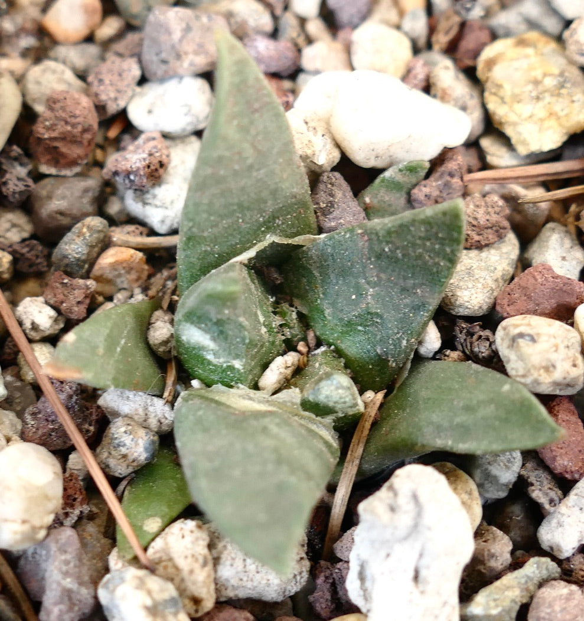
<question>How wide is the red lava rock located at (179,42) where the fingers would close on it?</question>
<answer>Around 1.2 cm.</answer>
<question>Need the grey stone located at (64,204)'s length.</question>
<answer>Around 1.2 cm.</answer>
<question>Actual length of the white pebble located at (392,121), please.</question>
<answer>Around 1.9 cm.</answer>
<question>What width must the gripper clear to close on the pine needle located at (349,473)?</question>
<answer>Around 0.2 cm.</answer>
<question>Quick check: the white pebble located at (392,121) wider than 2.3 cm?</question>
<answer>No.</answer>
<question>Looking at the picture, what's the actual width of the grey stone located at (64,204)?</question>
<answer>Around 0.8 cm.</answer>
